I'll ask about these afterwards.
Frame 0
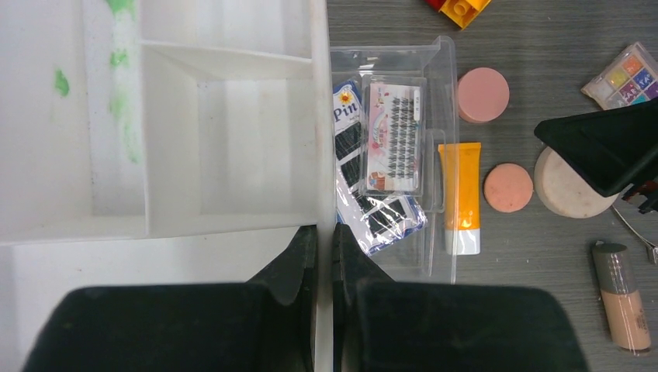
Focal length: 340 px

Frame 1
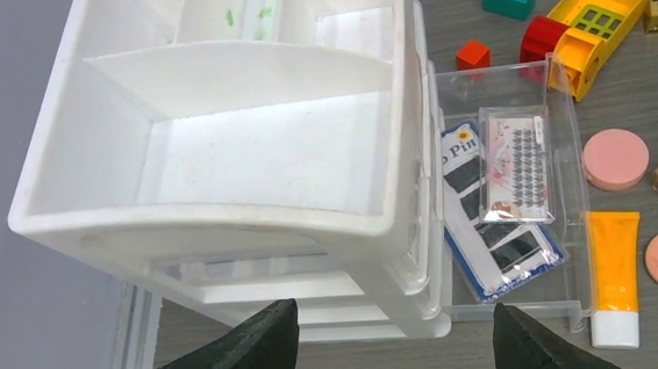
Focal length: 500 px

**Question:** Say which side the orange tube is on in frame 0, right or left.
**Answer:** right

